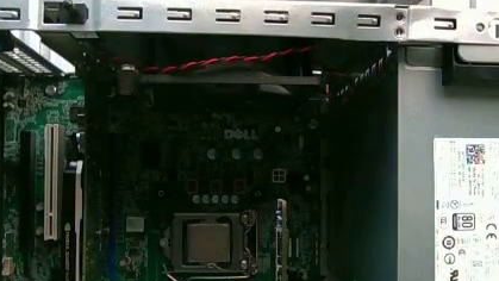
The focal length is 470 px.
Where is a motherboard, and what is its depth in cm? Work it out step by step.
Location: (147, 249)
Edges: (4, 235), (321, 245)
Apparent span = sqrt((321 - 4)^2 + (245 - 235)^2) = 317 px
True span ≈ 24.3 cm
Depth = focal length * true span / apparent span = 470 * 24.3 / 317 = 36.0 cm
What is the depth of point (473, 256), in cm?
23.7
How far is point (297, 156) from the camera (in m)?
0.376
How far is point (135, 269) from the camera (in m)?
0.364
